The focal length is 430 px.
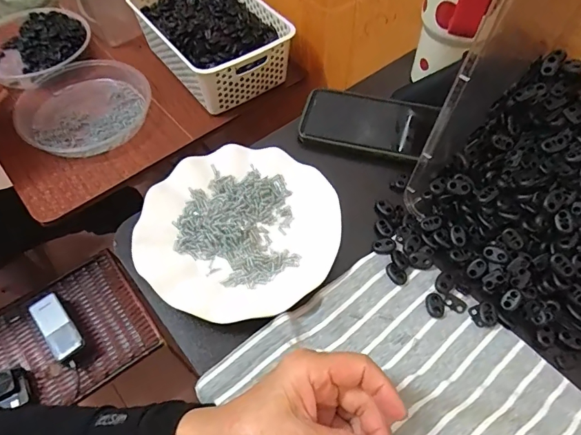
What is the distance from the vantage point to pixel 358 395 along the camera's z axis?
0.945 ft

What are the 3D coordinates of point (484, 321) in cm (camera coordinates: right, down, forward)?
(16.3, 8.7, 35.9)

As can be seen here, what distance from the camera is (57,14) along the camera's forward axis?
36.40 inches

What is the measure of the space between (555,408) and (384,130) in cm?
43.3

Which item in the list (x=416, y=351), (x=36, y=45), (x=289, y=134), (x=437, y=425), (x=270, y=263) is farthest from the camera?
(x=36, y=45)

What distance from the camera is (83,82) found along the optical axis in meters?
0.861

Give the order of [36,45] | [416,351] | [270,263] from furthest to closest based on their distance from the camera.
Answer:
[36,45], [270,263], [416,351]

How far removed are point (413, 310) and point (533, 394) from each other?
4.17 inches

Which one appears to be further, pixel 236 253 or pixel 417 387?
pixel 236 253

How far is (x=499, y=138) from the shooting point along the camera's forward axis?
15.31 inches

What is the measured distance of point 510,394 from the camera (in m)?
0.327

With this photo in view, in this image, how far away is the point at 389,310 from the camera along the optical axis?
0.370 meters

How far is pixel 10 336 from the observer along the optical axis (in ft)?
2.711

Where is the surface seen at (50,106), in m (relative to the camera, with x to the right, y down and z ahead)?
(-0.467, -0.217, 0.827)

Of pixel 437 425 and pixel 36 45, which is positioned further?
pixel 36 45

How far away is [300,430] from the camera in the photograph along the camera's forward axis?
259 millimetres

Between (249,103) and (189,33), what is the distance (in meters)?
0.163

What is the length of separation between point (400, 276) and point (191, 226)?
0.200 metres

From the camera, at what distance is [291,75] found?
874 millimetres

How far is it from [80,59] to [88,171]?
0.281 meters

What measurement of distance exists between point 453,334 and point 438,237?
0.296 ft

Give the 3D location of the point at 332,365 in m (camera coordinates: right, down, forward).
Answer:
(0.027, 0.096, 0.276)
